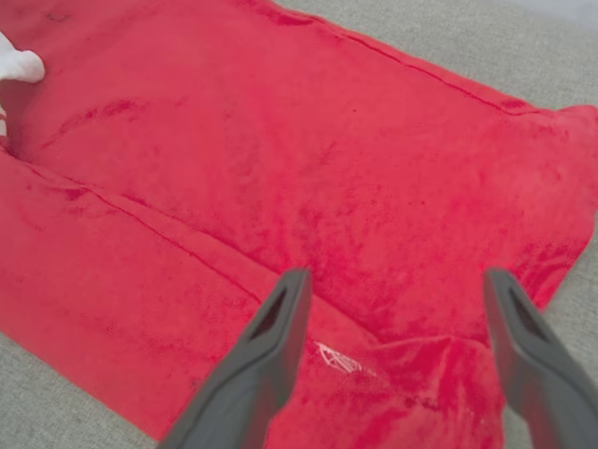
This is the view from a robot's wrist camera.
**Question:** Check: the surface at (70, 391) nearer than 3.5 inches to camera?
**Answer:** no

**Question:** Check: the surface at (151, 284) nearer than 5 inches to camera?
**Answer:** no

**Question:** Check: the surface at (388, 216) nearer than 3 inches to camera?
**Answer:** no

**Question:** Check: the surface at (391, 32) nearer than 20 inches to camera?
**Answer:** yes

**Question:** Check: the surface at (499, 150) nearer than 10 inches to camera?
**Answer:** yes

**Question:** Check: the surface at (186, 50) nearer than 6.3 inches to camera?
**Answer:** no

